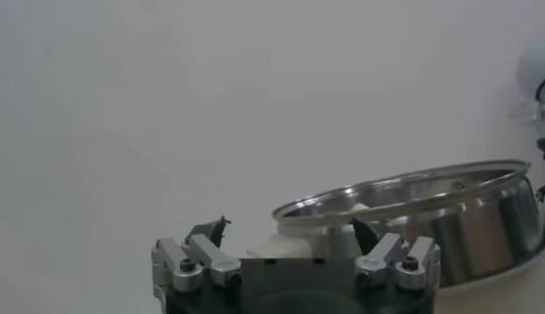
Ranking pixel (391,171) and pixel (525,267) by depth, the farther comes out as pixel (391,171).
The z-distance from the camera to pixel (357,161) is 78.8 cm.
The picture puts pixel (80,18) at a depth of 66.0 cm.
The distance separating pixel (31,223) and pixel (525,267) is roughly 75.8 cm.
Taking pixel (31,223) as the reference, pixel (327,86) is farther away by 14.1 cm.
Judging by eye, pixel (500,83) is 88.6 cm from the camera.
